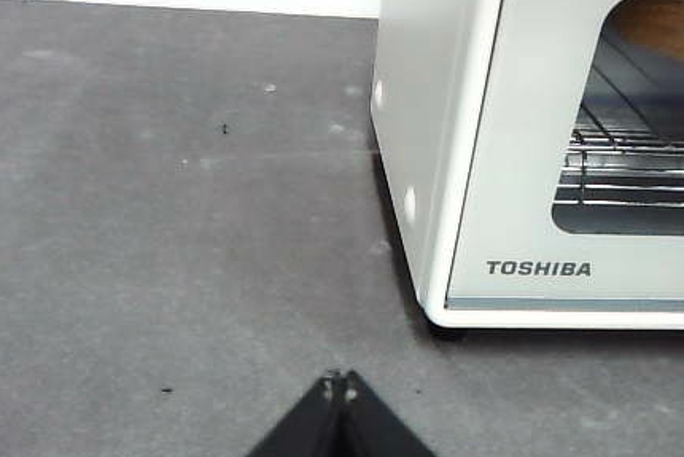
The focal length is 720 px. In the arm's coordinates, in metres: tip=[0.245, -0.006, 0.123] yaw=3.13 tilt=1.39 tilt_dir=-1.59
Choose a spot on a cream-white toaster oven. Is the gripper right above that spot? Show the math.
Cream-white toaster oven: at (559, 72)
Going straight down, the gripper lands: below the picture
Offset right in the picture ≈ 0.067 m
Offset up in the picture ≈ 0.137 m
Picture right, in the arm's axes = (cos(yaw), sin(yaw)) = (cos(3.13), sin(3.13)) = (-1.000, 0.012)
Picture up, in the arm's axes = (-sin(yaw), cos(yaw)) = (-0.012, -1.000)
Move = offset right × picture right + offset up × picture up = 0.067 × (-1.000, 0.012) + 0.137 × (-0.012, -1.000) = (-0.069, -0.136) m
New position = tip + move = (0.245, -0.006) + (-0.069, -0.136) = (0.176, -0.142) m
Distance to move = √((-0.069)² + (-0.136)²) = 0.153 m
Lined up (within 0.02 m)? 0.153 ≥ 0.02, so no
